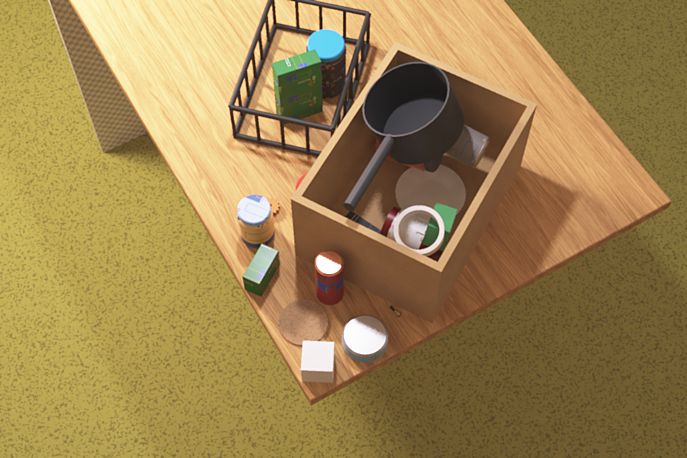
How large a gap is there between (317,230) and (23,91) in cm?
181.9

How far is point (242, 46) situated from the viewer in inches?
95.29

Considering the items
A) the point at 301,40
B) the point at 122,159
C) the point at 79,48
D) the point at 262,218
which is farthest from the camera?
the point at 122,159

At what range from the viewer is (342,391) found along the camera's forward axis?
3.04 m

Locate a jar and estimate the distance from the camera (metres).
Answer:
[255,221], 2.095 metres

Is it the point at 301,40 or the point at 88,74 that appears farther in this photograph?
the point at 88,74

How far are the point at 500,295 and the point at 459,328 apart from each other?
3.295 feet

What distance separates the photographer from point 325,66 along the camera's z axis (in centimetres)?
224.7

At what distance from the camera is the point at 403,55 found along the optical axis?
2.15 metres

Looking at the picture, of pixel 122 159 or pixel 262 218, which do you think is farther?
pixel 122 159

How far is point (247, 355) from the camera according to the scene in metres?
3.09

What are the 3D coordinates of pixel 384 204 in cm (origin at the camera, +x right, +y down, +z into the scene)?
(8.2, -4.9, 222.9)

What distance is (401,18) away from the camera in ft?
8.06

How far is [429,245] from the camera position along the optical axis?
6.868ft

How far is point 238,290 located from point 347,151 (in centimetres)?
114.2

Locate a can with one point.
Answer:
(329, 277)

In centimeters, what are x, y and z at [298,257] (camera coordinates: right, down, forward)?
(-8.7, 5.7, 217.5)

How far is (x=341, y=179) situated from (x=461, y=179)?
0.25 meters

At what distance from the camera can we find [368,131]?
2.21 metres
